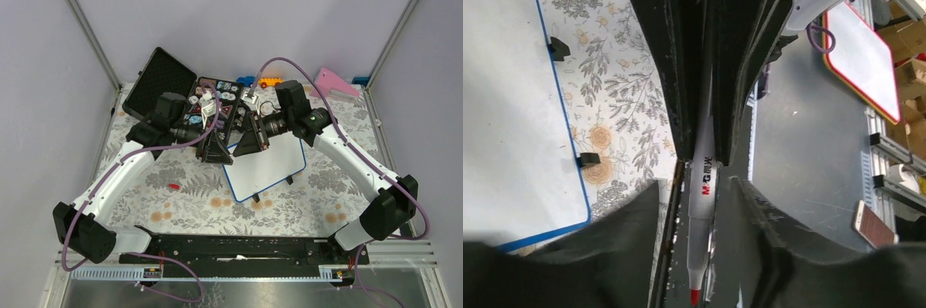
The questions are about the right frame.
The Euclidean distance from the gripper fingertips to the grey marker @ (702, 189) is 0.7 inches.
